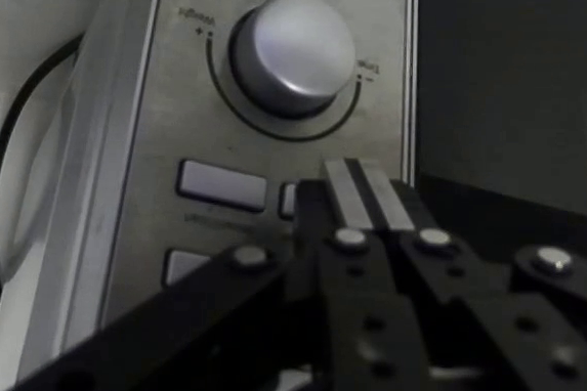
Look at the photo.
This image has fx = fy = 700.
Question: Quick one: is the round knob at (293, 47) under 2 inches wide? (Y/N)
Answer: Y

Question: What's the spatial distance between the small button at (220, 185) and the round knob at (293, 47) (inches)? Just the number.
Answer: 1.6

